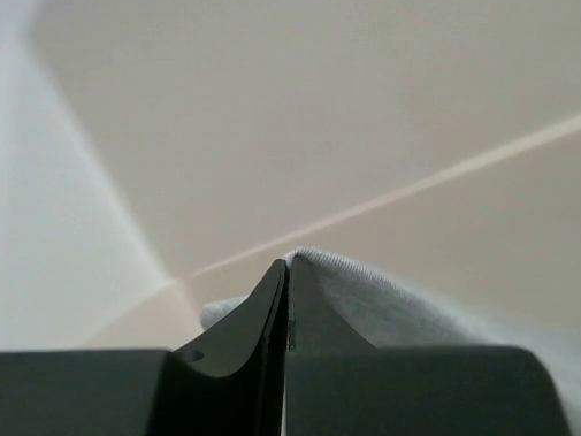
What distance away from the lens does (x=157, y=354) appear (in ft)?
0.11

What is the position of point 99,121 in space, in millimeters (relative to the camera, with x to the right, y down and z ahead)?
(-372, -189, 888)

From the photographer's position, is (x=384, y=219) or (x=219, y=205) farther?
(x=219, y=205)

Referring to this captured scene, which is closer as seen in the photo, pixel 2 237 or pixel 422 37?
pixel 422 37

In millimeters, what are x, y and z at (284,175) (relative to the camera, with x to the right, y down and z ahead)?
(-8, -66, 700)

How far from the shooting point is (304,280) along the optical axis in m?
0.12

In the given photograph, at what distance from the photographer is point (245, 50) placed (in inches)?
25.30

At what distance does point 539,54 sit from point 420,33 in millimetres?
130

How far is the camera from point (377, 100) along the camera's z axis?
1.871ft

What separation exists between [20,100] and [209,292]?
487 millimetres

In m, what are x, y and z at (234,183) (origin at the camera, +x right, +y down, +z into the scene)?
(-0.094, -0.058, 0.765)

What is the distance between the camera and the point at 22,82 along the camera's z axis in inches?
30.61

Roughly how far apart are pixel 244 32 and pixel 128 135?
13.79 inches

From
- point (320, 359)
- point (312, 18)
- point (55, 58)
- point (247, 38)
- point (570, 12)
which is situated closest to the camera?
point (320, 359)

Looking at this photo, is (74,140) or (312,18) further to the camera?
(74,140)

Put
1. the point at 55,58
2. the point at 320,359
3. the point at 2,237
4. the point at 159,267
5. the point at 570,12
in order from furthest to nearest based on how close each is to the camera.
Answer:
the point at 159,267 > the point at 55,58 > the point at 2,237 > the point at 570,12 > the point at 320,359

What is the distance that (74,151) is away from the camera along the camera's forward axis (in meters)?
0.87

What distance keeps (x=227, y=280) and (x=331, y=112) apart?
1.378 ft

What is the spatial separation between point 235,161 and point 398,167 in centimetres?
27.8

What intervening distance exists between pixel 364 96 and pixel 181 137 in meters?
0.35

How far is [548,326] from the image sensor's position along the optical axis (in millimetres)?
540

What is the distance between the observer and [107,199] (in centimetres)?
92.9

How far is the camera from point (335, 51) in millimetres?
571
